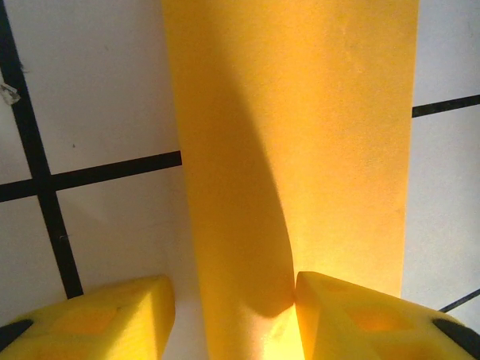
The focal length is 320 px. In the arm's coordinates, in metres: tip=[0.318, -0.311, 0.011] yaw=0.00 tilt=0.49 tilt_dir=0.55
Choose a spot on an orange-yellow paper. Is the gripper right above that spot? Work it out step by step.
Orange-yellow paper: at (292, 69)
Spot straight below the gripper: (226, 282)
Offset right in the image ≈ 0.021 m
Offset up in the image ≈ 0.063 m
Image right, in the arm's axes = (cos(yaw), sin(yaw)) = (cos(0.00), sin(0.00)) = (1.000, 0.000)
Image up, in the arm's axes = (-sin(yaw), cos(yaw)) = (0.000, 1.000)
Move = offset right · image right + offset up · image up = 0.021 · (1.000, 0.000) + 0.063 · (0.000, 1.000) = (0.021, 0.063) m
Target = tip + move = (0.318, -0.311) + (0.021, 0.063) = (0.339, -0.248) m
Distance to move = √(0.021² + 0.063²) = 0.066 m
Lined up (within 0.02 m)? 0.066 ≥ 0.02, so no
